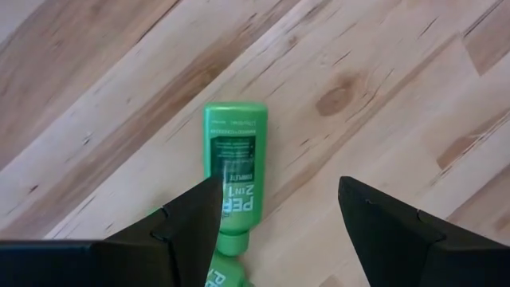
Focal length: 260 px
For the jaws to point directly at the bottle at (234, 119), the camera frame direction is up.
